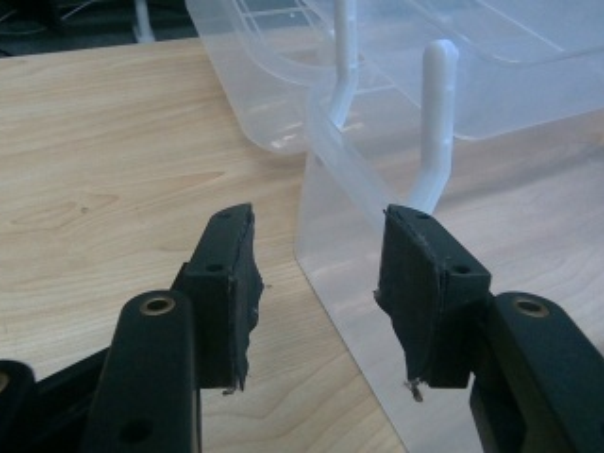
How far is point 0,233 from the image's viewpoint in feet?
0.748

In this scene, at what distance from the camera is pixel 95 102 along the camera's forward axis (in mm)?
316

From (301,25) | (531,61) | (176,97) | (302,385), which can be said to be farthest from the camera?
(301,25)

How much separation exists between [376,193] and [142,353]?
0.103 meters

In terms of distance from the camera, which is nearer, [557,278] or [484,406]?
[484,406]

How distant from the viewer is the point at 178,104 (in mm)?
328

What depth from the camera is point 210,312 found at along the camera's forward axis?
0.254 ft

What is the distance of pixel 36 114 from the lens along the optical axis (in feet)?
0.979

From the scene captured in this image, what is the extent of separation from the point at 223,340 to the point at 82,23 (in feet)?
6.064

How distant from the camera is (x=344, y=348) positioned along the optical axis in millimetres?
215

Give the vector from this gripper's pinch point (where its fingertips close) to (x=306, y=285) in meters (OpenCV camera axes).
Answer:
(-0.001, 0.026, 0.122)

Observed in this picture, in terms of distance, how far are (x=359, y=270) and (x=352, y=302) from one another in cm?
2.3

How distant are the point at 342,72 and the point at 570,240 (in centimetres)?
21.8

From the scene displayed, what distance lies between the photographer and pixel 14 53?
1342 mm

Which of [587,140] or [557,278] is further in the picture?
[587,140]

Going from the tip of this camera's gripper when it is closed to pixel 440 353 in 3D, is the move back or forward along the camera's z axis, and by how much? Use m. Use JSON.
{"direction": "back", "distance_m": 0.033}

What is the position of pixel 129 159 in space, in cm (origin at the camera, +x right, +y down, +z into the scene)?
(-12.1, -4.7, 28.1)

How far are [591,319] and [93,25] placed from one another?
180.1 cm

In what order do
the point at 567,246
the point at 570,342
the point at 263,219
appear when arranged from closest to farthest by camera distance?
the point at 570,342
the point at 263,219
the point at 567,246

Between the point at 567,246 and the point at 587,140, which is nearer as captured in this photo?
the point at 567,246

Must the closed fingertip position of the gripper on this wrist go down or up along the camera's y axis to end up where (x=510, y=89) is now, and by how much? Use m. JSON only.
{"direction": "up", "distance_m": 0.051}

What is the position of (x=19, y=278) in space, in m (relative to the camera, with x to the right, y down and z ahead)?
(-0.153, 0.028, 0.212)

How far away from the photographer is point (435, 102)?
12.9 cm

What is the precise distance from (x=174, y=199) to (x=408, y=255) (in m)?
0.204

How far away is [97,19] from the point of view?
154.9 cm

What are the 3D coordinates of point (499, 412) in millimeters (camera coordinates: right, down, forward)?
(33, 31, 69)

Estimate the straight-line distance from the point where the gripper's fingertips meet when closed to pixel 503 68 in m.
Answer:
0.079
